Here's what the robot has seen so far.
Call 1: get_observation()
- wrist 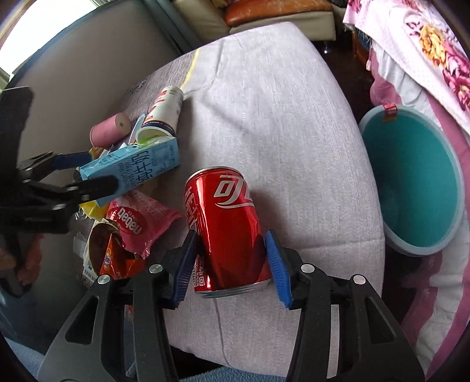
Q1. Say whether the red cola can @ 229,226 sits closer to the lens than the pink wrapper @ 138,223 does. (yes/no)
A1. yes

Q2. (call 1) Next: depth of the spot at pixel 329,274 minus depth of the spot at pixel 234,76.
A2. approx. -132 mm

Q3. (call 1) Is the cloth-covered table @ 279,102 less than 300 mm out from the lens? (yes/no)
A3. yes

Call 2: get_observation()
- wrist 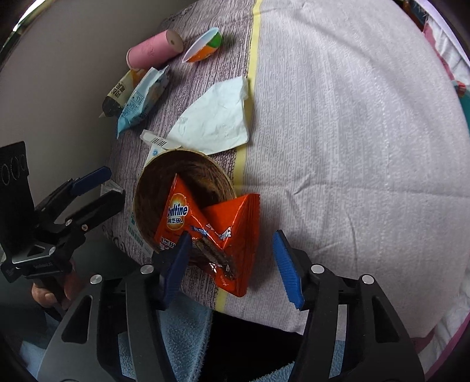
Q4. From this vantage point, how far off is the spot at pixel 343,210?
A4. approx. 114 mm

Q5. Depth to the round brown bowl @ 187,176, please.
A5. approx. 152 mm

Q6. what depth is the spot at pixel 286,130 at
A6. approx. 142 mm

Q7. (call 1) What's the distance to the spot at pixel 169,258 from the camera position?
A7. approx. 85 mm

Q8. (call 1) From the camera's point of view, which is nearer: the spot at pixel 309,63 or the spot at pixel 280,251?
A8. the spot at pixel 280,251

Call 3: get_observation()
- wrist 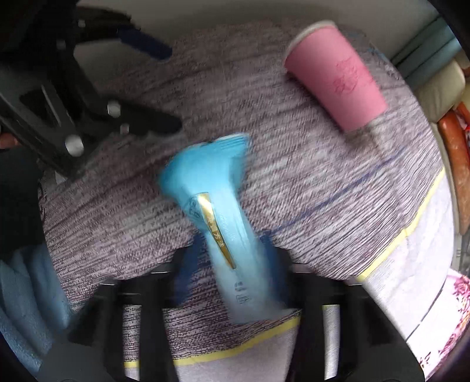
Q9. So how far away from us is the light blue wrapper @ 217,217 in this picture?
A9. approx. 86 mm

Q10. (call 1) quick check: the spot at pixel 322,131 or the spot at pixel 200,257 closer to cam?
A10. the spot at pixel 200,257

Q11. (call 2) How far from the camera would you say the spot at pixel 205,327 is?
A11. approx. 145 mm

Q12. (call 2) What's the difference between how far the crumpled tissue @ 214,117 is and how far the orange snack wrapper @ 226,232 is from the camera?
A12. approx. 55 mm

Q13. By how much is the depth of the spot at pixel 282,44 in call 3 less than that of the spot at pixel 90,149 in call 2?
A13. 178 mm

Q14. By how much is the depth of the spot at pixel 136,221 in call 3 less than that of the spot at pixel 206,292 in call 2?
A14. 38 mm

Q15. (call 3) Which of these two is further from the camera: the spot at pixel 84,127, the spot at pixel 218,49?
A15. the spot at pixel 218,49

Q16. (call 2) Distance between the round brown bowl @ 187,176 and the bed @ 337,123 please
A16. approx. 134 mm

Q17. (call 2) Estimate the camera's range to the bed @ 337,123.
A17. approx. 121 mm

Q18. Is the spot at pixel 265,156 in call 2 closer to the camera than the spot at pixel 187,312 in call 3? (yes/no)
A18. no

